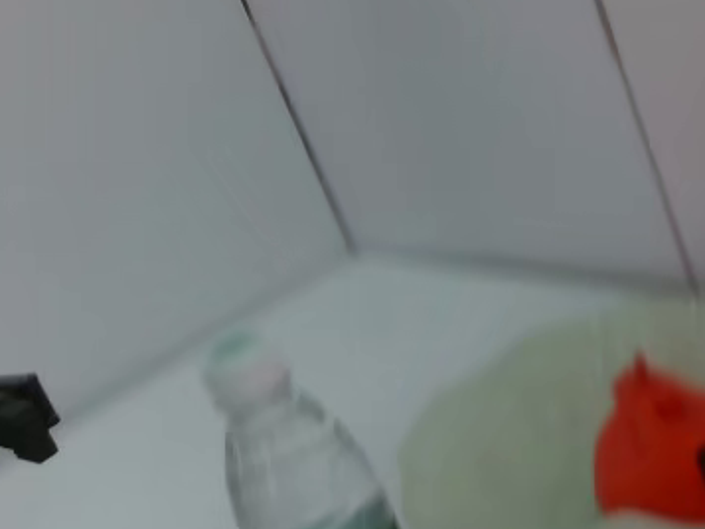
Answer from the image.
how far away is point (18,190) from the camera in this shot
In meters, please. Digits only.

0.959

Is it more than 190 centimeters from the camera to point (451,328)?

No.

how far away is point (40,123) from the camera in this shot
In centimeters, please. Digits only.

96.0

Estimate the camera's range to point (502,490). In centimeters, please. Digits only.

61.4

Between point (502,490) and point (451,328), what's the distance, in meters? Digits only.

0.274

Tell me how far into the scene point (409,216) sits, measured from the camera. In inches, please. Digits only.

39.9

